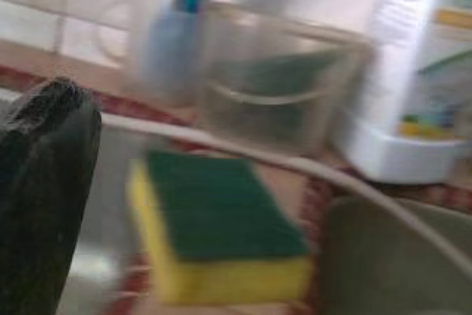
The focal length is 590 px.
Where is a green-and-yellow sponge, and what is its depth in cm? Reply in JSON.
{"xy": [221, 243], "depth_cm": 27.1}
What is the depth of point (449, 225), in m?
0.427
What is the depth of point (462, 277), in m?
0.419
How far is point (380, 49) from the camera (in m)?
0.415
